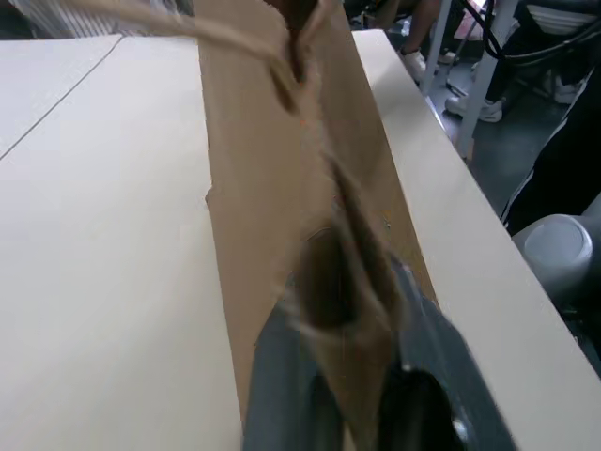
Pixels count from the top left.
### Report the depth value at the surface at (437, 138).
13.2 inches

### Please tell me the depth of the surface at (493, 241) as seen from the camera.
9.5 inches

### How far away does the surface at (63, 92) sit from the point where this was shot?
15.9 inches

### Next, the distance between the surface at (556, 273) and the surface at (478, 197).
6.4 inches

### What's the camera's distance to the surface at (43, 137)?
13.2 inches

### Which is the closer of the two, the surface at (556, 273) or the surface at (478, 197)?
the surface at (478, 197)

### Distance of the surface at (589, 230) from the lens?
13.9 inches

